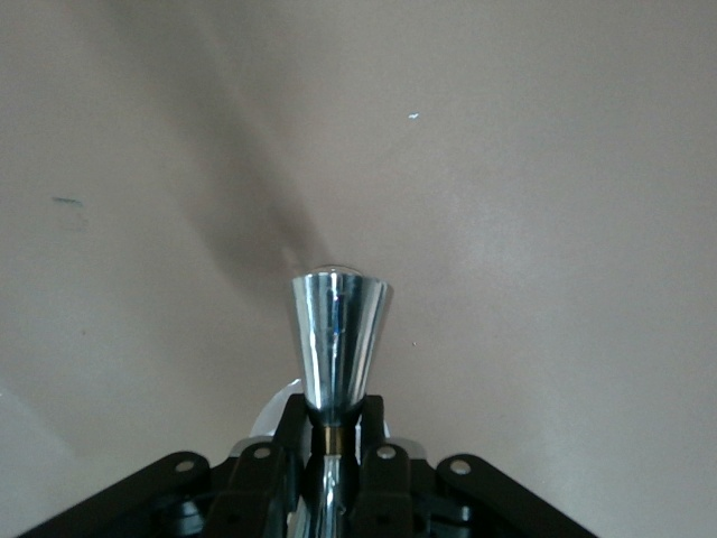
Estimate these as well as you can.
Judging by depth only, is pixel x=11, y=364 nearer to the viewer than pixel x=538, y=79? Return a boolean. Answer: False
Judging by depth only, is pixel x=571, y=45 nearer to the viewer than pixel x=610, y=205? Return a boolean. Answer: True
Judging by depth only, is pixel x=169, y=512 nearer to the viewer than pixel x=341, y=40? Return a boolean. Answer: True
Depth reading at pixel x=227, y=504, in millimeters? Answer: Approximately 90 mm.
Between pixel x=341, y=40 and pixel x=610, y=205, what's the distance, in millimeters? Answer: Just about 212 mm.
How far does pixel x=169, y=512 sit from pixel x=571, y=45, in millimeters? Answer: Roughly 296 mm.
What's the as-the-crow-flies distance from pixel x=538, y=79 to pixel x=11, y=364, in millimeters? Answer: approx 477 mm
